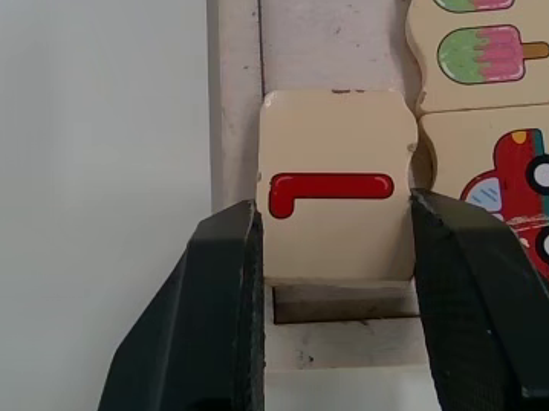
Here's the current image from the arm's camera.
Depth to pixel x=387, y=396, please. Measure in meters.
0.105 m
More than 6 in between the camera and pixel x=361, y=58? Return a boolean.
false
